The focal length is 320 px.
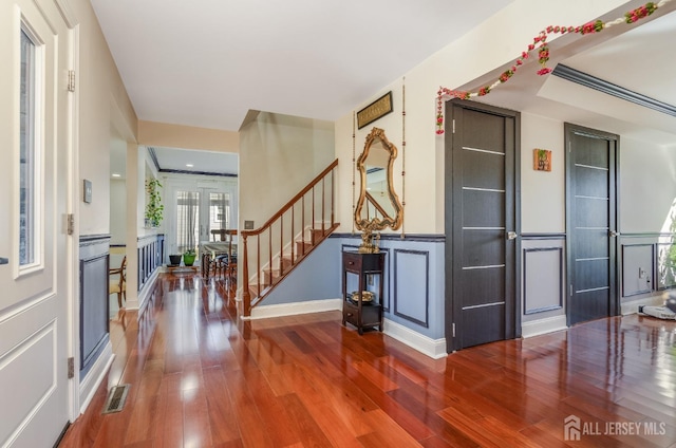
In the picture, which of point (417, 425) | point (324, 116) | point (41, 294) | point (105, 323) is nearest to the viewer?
point (41, 294)

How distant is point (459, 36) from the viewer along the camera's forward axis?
247cm

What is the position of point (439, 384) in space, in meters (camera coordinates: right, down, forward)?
(0.71, 1.12, 2.23)

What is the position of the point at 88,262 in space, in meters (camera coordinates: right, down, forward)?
(-1.64, 0.25, 2.10)

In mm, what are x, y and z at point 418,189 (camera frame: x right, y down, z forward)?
(743, -316, 2936)

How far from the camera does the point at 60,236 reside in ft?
5.60

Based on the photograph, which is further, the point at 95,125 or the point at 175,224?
the point at 175,224

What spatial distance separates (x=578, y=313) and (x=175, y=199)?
28.9 ft

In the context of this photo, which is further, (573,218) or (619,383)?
(573,218)

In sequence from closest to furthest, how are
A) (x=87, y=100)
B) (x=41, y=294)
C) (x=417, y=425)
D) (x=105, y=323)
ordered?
(x=41, y=294) < (x=417, y=425) < (x=87, y=100) < (x=105, y=323)

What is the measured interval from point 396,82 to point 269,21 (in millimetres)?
1420

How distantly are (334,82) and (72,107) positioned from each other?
2.20 meters

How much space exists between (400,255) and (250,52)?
7.49ft

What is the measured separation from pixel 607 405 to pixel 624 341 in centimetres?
156

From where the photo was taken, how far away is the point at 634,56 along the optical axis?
2.57 m

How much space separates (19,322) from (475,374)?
2650mm

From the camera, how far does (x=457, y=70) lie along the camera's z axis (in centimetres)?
253

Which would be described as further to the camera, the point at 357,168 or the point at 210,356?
the point at 357,168

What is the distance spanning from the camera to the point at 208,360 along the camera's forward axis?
2.61 m

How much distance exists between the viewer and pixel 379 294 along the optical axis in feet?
11.3

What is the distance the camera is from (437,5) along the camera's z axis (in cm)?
212

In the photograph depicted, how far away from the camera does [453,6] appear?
2.13m

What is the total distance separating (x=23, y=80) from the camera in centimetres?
138
